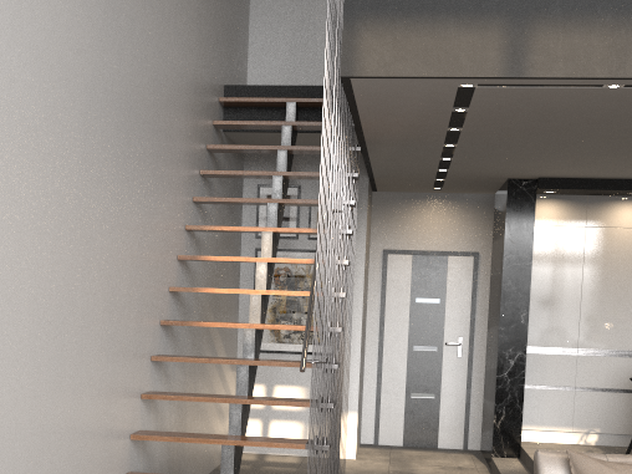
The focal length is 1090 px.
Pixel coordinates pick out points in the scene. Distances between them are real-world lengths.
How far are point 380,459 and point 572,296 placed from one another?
2.34 metres

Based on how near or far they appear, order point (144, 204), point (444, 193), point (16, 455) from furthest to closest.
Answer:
point (444, 193) > point (144, 204) > point (16, 455)

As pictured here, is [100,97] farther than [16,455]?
Yes

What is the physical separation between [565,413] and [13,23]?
7306 millimetres

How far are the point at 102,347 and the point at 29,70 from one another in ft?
5.55

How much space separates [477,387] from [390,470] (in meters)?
2.09

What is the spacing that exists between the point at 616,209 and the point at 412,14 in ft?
16.9

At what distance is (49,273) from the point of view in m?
4.79

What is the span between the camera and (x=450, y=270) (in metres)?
11.5

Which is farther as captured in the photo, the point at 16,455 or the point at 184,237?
the point at 184,237

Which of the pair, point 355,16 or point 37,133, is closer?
point 37,133

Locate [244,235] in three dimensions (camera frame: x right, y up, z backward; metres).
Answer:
(-0.69, 0.00, -10.48)

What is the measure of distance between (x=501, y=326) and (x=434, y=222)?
1845 mm

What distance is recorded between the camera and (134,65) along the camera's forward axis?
20.6ft

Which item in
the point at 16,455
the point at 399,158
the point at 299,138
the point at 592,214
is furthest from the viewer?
the point at 592,214

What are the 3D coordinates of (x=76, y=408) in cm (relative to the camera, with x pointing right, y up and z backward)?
(-117, -83, -522)

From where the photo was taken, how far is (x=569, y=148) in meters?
8.19

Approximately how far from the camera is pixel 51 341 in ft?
15.8

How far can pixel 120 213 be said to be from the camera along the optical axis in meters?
6.00

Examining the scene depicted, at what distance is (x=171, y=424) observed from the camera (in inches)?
293

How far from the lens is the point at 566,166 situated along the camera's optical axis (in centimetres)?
916

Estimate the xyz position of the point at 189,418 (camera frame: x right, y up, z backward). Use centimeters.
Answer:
(-95, -137, -810)

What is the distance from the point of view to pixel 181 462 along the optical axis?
781 cm
